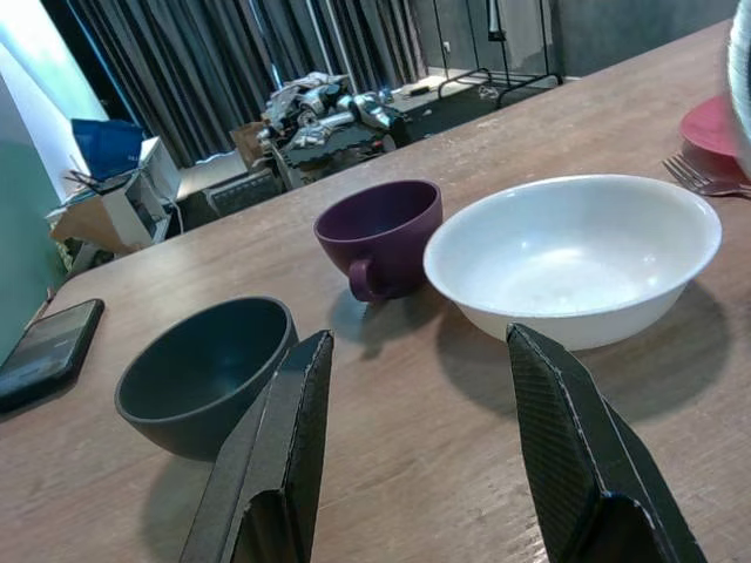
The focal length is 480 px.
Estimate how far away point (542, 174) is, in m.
0.472
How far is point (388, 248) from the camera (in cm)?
31.5
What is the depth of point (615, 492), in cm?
6.3
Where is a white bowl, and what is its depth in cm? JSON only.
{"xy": [576, 255], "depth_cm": 31.9}
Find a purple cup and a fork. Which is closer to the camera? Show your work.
Purple cup: at (381, 238), depth ≈ 31.1 cm
Fork: at (704, 178), depth ≈ 36.7 cm
Comparison: 31.1 < 36.7
Answer: purple cup
